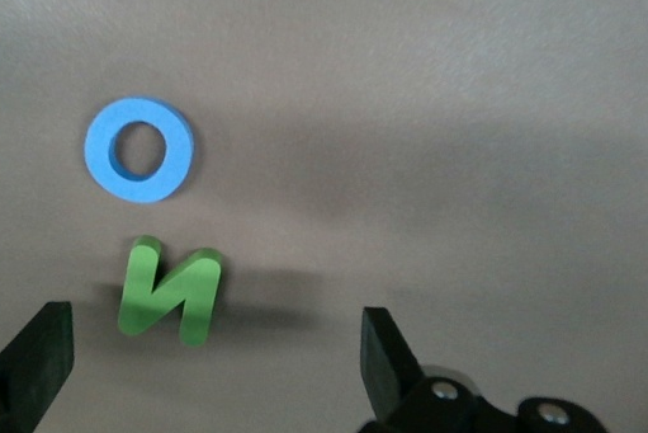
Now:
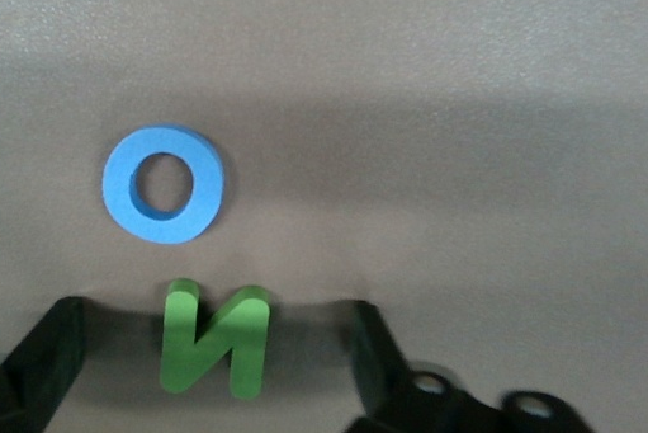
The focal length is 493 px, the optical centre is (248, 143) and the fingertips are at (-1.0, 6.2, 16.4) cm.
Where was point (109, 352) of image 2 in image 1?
[75, 296]
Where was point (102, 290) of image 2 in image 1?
[74, 238]
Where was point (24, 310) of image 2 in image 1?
[2, 250]
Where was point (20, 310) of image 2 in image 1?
out of view
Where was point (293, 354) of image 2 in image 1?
[239, 312]
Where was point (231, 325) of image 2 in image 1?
[185, 280]
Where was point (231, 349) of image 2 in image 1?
[183, 302]
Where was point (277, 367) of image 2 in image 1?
[223, 322]
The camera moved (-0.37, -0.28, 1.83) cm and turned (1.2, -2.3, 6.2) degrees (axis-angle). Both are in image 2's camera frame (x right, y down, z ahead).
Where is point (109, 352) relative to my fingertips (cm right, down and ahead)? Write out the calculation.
Same point in image 1: (75, 296)
Lens distortion: small
With the camera's turn undone = (75, 296) rotated by (-1.2, 2.3, -6.2) degrees = (114, 322)
Parallax in y = 322 - 352 = -30 px
Pixels from centre = 322 - 143 = 179 px
Depth = (focal length * move down - pixels from centre * move ahead) / parallax = (493 * (-0.28) - 179 * 1.83) / (-30) = (-138.04 - 327.57) / (-30) = -465.61 / (-30) = 15.5 cm
Right of the camera = (x - centre x) * depth / focal length = (109 - 248) * 15.5 / 493 = -4.4 cm
Down from the camera = (y - centre y) * depth / focal length = (352 - 143) * 15.5 / 493 = 6.6 cm
From the fingertips = (right, down, depth) - fingertips = (-4.4, 6.6, 15.5) - (-1.0, 6.2, 16.4) = (-3.4, 0.4, -0.9) cm
Would the fingertips close on that exact spot? maybe
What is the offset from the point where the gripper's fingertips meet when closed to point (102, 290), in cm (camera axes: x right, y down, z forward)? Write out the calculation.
Same point in image 1: (74, 238)
Lens distortion: small
With the camera's turn undone = (74, 238) rotated by (-1.2, 2.3, -6.2) degrees = (107, 265)
Parallax in y = 265 - 290 = -25 px
Pixels from centre = 265 - 143 = 122 px
Depth = (focal length * move down - pixels from centre * move ahead) / parallax = (493 * (-0.28) - 122 * 1.83) / (-25) = (-138.04 - 223.26) / (-25) = -361.3 / (-25) = 14.5 cm
Right of the camera = (x - centre x) * depth / focal length = (102 - 248) * 14.5 / 493 = -4.3 cm
Down from the camera = (y - centre y) * depth / focal length = (290 - 143) * 14.5 / 493 = 4.3 cm
From the fingertips = (right, down, depth) - fingertips = (-4.3, 4.3, 14.5) - (-1.0, 6.2, 16.4) = (-3.3, -1.9, -1.9) cm
Would the fingertips close on that exact spot? no
